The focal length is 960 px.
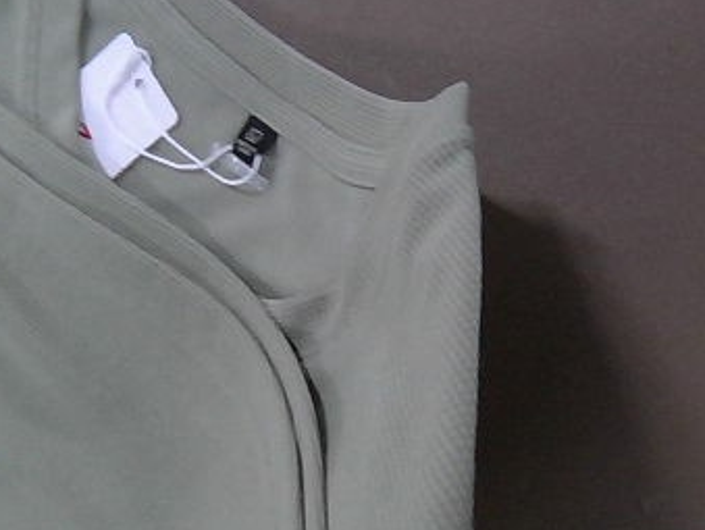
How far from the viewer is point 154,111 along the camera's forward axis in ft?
1.100

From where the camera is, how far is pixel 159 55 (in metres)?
0.335

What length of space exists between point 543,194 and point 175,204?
0.124 meters

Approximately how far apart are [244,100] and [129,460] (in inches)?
5.23

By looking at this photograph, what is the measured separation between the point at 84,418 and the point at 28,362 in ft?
0.105

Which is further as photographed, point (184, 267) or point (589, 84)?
point (184, 267)

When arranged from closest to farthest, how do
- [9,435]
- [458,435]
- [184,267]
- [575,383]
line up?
[458,435], [575,383], [184,267], [9,435]

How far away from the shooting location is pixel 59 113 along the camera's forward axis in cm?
34.9

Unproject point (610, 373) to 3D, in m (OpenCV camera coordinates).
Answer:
(0.076, 0.032, 0.285)

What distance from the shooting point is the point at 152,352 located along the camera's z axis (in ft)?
1.092

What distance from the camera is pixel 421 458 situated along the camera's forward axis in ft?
0.585

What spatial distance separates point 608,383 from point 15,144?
22.6cm

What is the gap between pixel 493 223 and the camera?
11.72 inches

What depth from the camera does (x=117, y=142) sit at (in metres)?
0.340

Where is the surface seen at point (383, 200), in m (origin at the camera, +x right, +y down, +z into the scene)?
(0.009, -0.019, 0.296)

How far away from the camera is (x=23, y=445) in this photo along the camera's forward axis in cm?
35.3

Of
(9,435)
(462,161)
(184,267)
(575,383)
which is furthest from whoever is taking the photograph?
(9,435)

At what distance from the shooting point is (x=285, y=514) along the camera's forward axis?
1.009 feet

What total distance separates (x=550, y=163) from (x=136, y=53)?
148 millimetres

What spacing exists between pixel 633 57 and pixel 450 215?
8.0 centimetres

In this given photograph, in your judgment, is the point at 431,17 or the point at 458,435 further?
the point at 431,17

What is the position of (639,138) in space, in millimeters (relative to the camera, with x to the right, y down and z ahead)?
(82, -36, 284)

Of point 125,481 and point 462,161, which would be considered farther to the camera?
point 125,481
